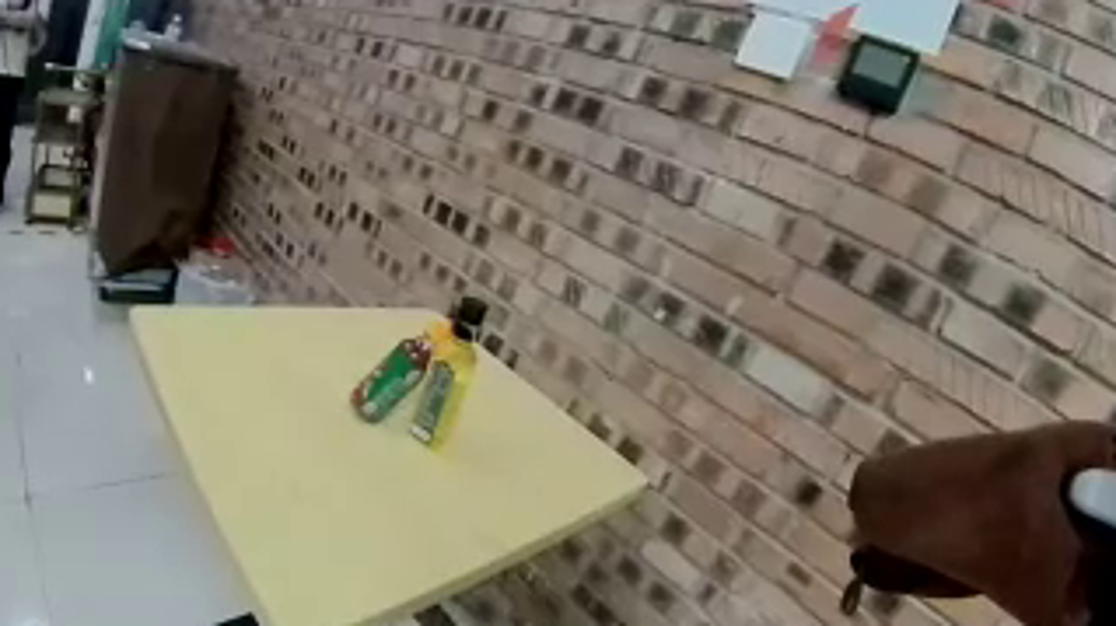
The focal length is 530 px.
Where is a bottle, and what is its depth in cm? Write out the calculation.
Pixel: (383, 389)
Opposite edges: (357, 413), (444, 326)
Apparent size = √((444 - 357)² + (413 - 326)²) = 123 px
Actual size ≈ 15.9 cm
Depth = focal length × actual size / apparent size = 530 × 15.9 / 123 = 68.5 cm
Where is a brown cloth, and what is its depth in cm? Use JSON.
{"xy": [949, 519], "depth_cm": 21.8}
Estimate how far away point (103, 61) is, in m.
2.185
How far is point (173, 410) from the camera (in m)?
0.532
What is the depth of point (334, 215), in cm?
140.5
